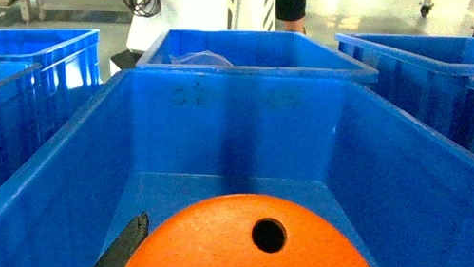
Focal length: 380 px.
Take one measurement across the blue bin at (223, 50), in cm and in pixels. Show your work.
Physical size ≈ 35.3 cm
Edge pixels: (151, 46), (353, 59)
Size in the image = √((353 - 151)² + (59 - 46)²) = 202 px
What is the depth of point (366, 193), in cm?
44.1
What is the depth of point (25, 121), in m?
0.533
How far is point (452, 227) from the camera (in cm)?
29.5
